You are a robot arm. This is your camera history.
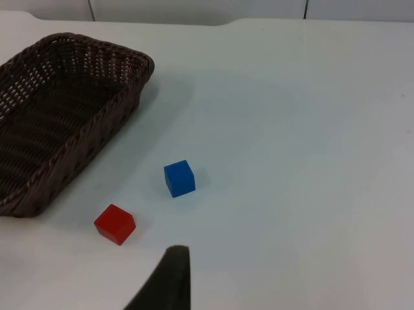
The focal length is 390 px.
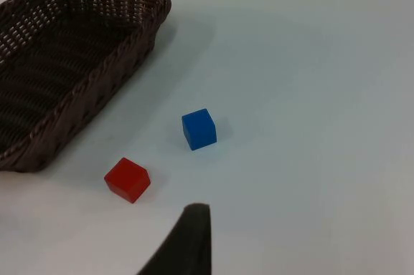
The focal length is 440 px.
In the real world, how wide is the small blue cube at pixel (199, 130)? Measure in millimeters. 34
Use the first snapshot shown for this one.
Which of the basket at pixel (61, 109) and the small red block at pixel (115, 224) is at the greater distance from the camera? basket
